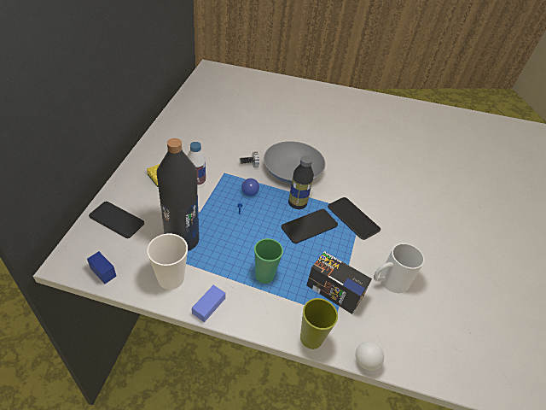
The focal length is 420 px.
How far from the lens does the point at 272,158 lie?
4.270 ft

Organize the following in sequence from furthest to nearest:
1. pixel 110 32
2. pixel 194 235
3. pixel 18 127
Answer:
pixel 110 32, pixel 194 235, pixel 18 127

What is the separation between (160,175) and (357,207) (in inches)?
22.90

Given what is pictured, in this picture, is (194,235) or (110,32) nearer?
(194,235)

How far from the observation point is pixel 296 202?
1167 millimetres

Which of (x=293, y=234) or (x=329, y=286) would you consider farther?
(x=293, y=234)

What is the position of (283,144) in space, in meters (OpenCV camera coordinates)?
(0.033, -0.189, 1.321)

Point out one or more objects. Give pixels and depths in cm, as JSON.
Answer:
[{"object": "cup", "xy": [168, 254], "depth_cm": 96.8}, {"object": "mug", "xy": [397, 272], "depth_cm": 97.8}, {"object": "phone", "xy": [117, 219], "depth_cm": 107.9}, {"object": "bottle", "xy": [199, 162], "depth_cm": 113.7}]

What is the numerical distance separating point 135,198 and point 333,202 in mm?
563

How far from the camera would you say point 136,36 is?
1230mm

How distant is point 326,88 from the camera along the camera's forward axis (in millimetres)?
1671

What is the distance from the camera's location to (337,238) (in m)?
1.126

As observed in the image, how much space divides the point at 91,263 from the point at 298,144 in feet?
2.332

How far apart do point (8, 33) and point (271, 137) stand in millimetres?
830

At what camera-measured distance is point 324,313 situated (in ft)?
2.904

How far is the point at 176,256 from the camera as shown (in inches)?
38.30

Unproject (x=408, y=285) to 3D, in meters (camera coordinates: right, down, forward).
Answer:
(0.317, 0.190, 1.011)

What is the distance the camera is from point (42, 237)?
39.49 inches
